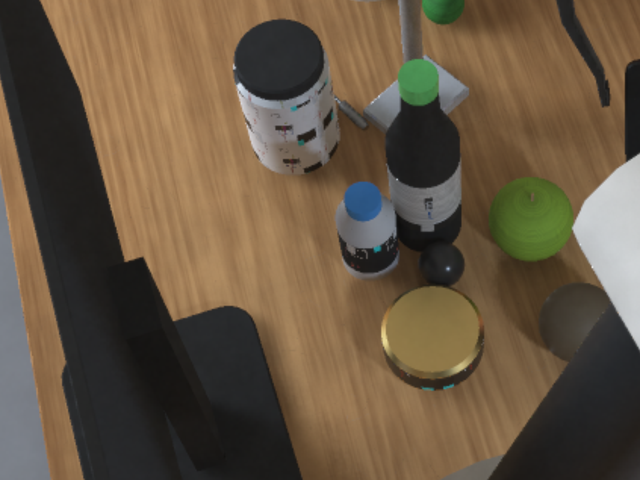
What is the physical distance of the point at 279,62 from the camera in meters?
1.199

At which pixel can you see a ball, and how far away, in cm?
[441, 264], 120.9 cm

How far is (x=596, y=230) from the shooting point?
26.45 inches

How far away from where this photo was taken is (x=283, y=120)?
3.995 feet

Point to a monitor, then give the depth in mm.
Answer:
(135, 344), 947 mm

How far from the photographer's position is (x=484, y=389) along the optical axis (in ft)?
3.919

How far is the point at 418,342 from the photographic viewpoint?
46.52 inches

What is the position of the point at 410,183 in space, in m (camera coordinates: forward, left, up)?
(1.154, -0.073, 0.045)

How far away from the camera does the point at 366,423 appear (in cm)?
119.1

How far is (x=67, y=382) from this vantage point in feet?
4.014

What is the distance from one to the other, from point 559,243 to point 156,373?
387mm

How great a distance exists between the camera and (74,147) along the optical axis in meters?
1.014

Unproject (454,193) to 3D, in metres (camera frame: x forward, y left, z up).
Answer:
(1.188, -0.111, 0.039)
